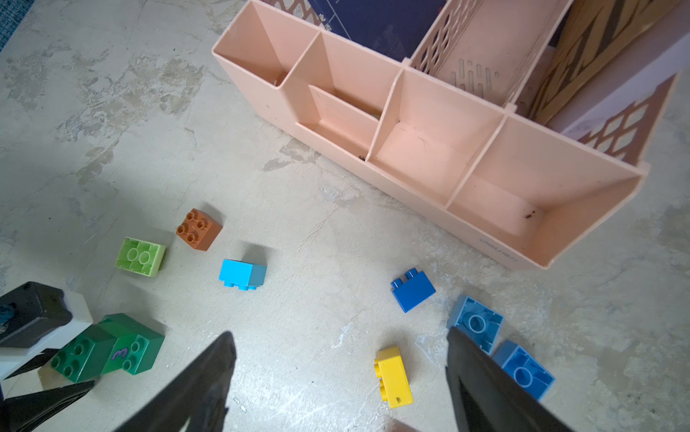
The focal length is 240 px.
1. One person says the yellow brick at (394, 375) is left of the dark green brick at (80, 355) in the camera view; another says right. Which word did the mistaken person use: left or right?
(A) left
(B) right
A
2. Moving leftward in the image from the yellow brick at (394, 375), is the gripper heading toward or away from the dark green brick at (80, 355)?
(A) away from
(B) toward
B
